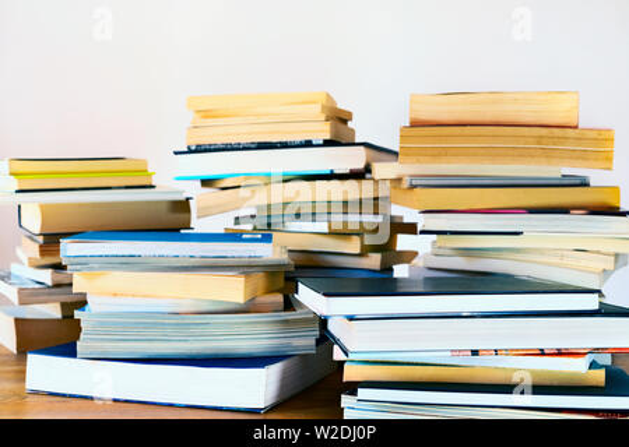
> If I'm looking through this camera, how far away is the thick book located at (179, 377)?
It's 1022 mm away.
> How far back from the lens is the point at (243, 197)?
Its depth is about 1211 mm.
> Need the farther of the yellow book located at (468, 375) and the point at (347, 172) from the camera.
The more distant is the point at (347, 172).
> Work out how far the cream colored book located at (496, 109) is from the camera's viewpoint.
Approximately 1088 mm.
> Give the depth of the point at (249, 280) relative to the camera.
1038 mm or so.
> From where this photo was taken, how far away is the point at (97, 316)?
1051 mm, roughly.
